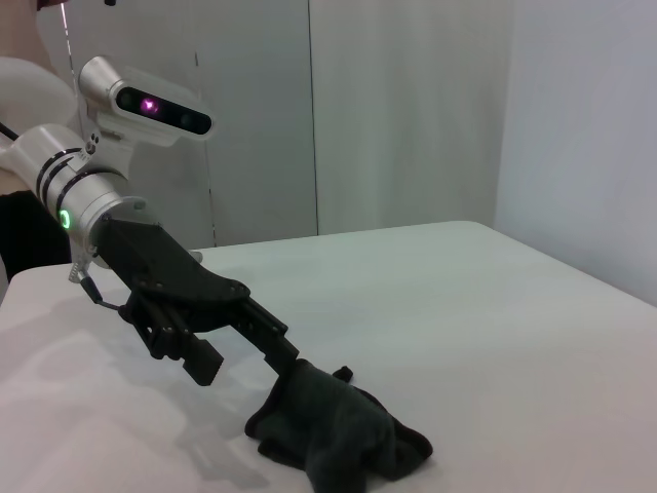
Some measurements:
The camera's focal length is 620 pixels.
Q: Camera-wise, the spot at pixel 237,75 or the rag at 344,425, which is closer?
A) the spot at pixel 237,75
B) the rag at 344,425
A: B) the rag at 344,425
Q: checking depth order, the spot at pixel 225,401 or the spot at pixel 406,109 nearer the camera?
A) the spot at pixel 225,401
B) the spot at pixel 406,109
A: A) the spot at pixel 225,401
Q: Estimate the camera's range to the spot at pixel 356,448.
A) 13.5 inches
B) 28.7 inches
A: A) 13.5 inches
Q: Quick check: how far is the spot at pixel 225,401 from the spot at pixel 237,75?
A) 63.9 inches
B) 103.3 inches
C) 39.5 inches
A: C) 39.5 inches
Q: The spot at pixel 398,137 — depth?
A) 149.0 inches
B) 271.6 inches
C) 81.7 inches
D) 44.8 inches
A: D) 44.8 inches
